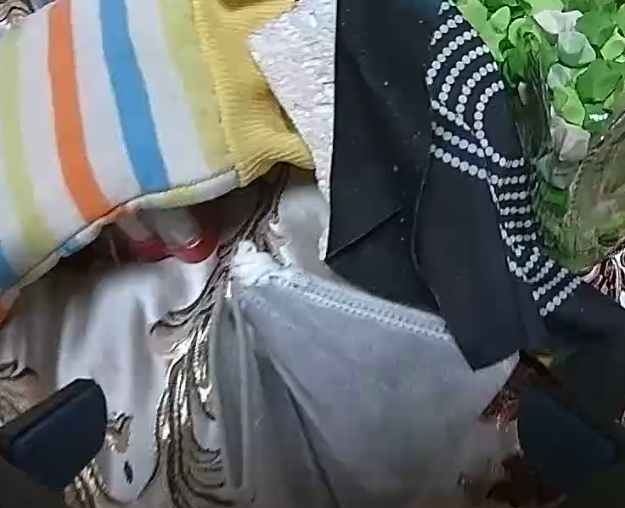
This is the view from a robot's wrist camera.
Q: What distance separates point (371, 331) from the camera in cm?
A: Roughly 15.0 cm
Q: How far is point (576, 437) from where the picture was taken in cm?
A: Roughly 10.5 cm
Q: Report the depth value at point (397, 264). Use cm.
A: Roughly 15.4 cm
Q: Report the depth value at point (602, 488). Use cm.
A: Roughly 7.3 cm
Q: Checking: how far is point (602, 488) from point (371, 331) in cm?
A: Roughly 8.2 cm
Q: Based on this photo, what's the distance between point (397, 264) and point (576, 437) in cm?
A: Roughly 6.4 cm
